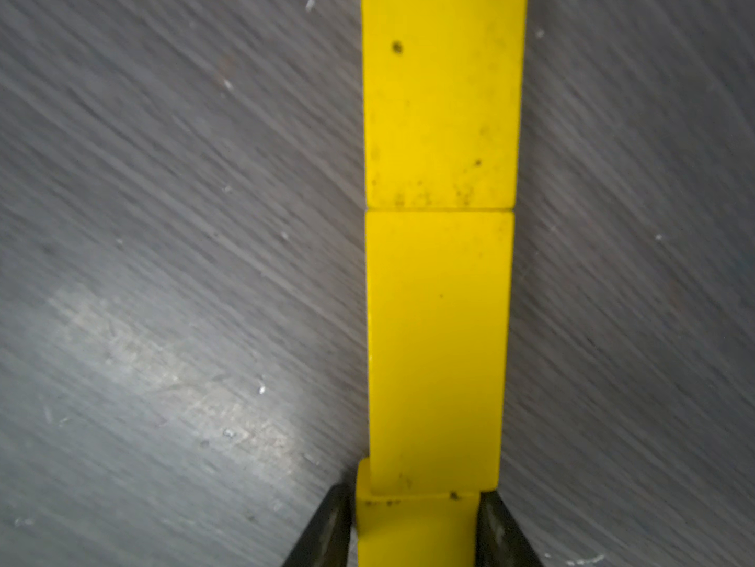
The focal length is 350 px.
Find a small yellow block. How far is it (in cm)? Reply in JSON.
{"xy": [414, 552], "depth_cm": 8.2}
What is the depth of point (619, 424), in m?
0.097
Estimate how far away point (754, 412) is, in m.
0.099
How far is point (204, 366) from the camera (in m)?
0.087
